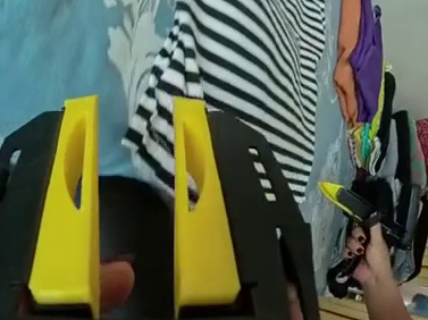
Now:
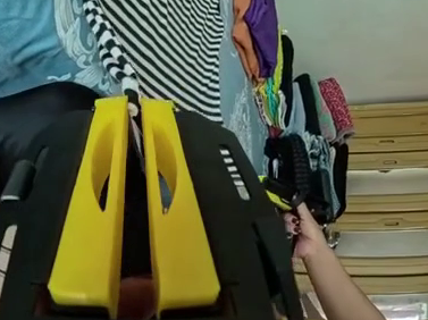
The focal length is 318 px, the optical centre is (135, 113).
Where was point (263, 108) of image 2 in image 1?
[355, 151]
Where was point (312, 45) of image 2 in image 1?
[418, 83]
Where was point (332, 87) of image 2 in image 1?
out of view
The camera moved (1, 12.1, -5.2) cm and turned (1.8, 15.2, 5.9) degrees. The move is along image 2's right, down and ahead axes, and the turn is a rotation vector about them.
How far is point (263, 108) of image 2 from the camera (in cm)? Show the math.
Same point in image 1: (355, 151)
Lens distortion: too large to triangulate
Depth by eye ≈ 109.7 cm
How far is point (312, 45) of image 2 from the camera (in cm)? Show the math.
Same point in image 1: (418, 83)
Lens distortion: too large to triangulate
Depth by eye ≈ 141.9 cm
